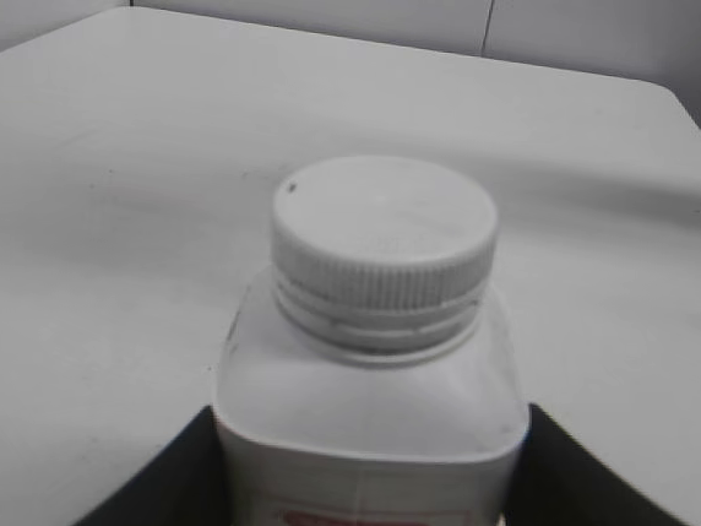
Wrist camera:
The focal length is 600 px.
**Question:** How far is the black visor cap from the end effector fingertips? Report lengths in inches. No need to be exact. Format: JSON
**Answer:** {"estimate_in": null}

